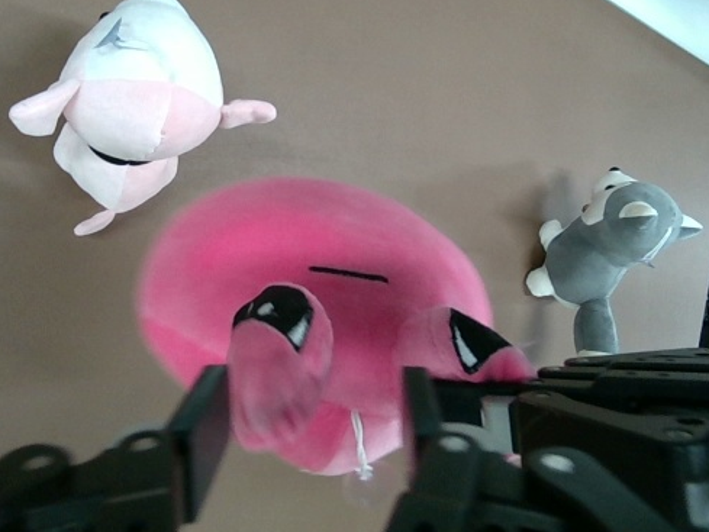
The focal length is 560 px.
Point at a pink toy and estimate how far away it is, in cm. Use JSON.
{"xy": [279, 300], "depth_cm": 20.2}
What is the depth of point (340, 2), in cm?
59.1
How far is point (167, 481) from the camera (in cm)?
10.1
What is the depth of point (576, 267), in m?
0.721
